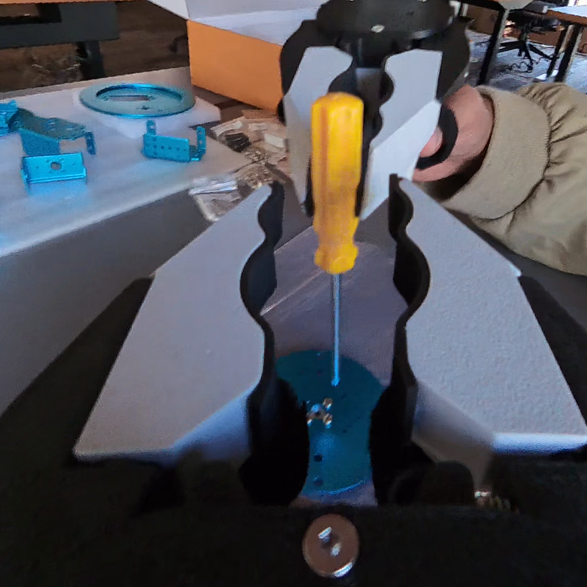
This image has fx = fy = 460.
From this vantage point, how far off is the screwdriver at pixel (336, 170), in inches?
About 6.0 inches.
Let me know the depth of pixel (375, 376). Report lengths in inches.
About 10.7 inches.
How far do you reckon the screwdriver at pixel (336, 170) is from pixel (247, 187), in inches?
About 11.1 inches.
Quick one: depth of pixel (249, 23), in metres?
About 0.659 metres.
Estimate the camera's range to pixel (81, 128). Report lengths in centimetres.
About 42.7 centimetres.
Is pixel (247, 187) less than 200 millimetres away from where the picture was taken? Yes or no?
No.
